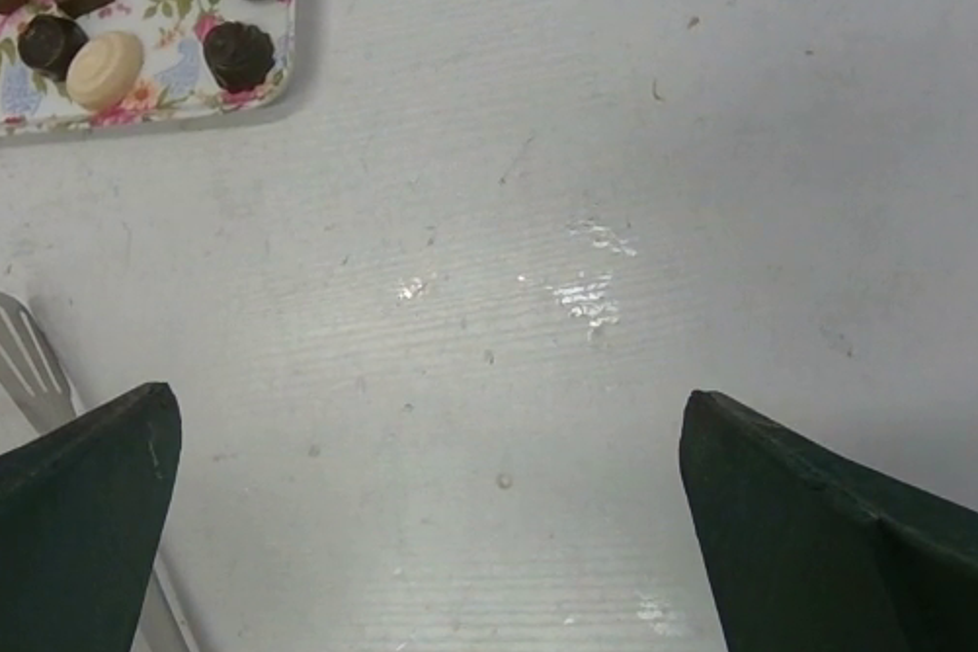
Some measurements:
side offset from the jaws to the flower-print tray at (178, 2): left: 11 centimeters
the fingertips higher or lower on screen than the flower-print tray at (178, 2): lower
